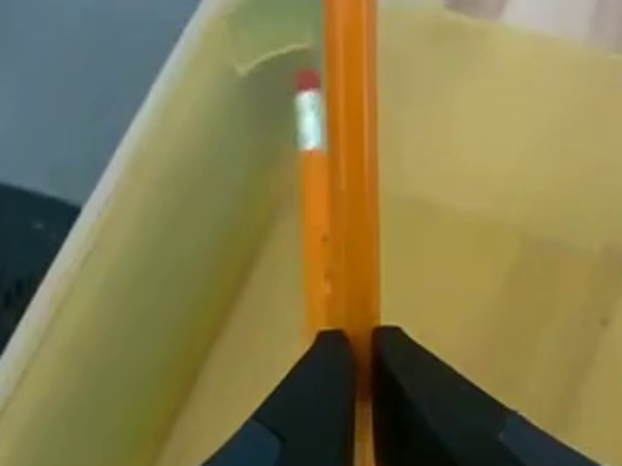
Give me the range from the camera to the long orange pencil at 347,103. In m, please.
0.100

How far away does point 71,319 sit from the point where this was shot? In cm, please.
12.4

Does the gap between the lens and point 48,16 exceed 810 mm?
yes

